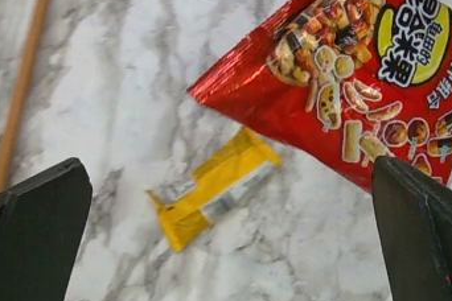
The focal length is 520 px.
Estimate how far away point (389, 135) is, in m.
0.22
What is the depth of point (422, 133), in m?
0.22
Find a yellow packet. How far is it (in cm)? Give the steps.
Location: (189, 203)
Endpoints: (199, 166), (231, 208)
Apparent span = √((231 - 199)² + (208 - 166)²) = 53 px
True span ≈ 4.7 cm
Depth = focal length · true span / apparent span = 520 · 4.7 / 53 = 46.1 cm
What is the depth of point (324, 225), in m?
0.48
